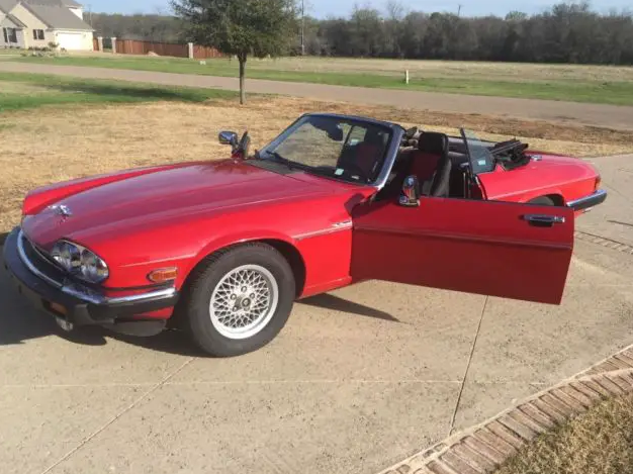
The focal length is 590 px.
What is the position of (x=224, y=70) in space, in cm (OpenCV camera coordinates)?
(-647, -1179, 4210)

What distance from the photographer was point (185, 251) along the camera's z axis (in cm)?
326

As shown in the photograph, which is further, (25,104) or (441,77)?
(441,77)

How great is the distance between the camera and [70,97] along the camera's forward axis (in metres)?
20.1

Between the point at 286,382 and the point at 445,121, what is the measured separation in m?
14.8

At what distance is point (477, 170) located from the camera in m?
4.74

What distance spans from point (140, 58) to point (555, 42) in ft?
162

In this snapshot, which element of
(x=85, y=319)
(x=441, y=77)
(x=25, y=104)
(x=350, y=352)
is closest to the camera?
(x=85, y=319)

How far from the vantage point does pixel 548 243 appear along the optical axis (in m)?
3.64

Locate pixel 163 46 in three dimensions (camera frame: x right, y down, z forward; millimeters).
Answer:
(-19639, -24374, 76414)

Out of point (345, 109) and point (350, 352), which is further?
point (345, 109)

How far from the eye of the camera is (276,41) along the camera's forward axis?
62.8 ft

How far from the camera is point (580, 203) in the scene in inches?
222

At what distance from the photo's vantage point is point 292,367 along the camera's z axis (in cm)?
363

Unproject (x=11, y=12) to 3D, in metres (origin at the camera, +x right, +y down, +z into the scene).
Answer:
(-37.58, -27.67, 73.58)

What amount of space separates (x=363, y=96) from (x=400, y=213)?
21600mm

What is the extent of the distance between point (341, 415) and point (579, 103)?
2404 cm

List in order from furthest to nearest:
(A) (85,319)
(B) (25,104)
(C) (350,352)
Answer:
(B) (25,104) > (C) (350,352) > (A) (85,319)

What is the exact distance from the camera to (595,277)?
5.23 m

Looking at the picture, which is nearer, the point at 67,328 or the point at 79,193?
the point at 67,328

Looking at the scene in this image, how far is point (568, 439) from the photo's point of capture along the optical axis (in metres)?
3.00

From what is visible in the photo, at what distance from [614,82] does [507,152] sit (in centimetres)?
3764

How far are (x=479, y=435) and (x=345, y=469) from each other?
0.76 meters
